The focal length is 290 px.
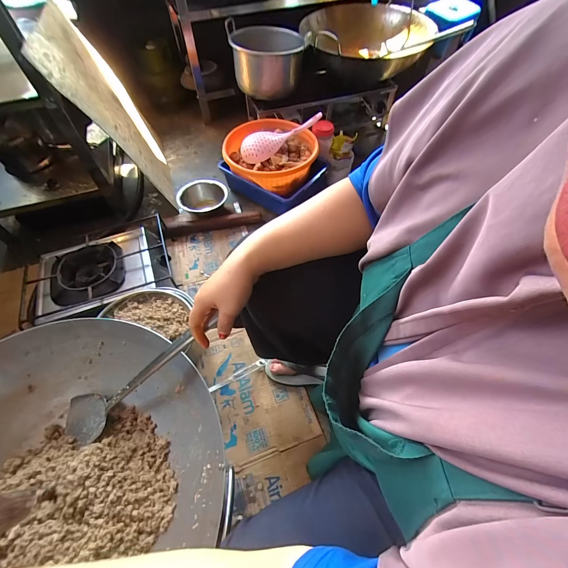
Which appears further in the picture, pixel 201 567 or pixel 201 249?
pixel 201 249

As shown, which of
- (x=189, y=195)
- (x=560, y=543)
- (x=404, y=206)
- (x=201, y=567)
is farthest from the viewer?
(x=189, y=195)

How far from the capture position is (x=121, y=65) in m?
1.318

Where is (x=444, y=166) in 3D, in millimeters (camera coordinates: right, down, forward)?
(116, -85, 213)

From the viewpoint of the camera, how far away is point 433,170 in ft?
0.727

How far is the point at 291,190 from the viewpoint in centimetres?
117.8

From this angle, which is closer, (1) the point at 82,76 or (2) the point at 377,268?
(2) the point at 377,268

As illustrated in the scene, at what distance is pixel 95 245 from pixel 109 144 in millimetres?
571

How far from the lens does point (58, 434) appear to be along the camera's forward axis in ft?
1.988

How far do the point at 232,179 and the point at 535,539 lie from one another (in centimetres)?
122.6

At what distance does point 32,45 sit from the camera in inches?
29.65

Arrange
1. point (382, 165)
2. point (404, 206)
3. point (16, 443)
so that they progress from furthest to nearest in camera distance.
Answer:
1. point (16, 443)
2. point (382, 165)
3. point (404, 206)

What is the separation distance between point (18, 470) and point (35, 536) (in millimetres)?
129

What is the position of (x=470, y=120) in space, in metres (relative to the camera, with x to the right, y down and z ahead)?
(0.122, -0.107, 0.193)

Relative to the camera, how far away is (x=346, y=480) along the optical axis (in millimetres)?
324

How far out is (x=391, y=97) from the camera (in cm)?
138.8

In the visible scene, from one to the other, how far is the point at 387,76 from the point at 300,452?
150.7 centimetres

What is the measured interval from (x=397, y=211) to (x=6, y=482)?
2.599ft

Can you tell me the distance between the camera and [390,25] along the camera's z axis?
1457 millimetres

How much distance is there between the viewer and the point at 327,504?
306 mm

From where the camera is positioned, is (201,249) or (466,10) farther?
(466,10)

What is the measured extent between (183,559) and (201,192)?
3.878ft

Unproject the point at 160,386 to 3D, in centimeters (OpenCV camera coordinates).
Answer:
(-25.8, 21.5, 62.0)
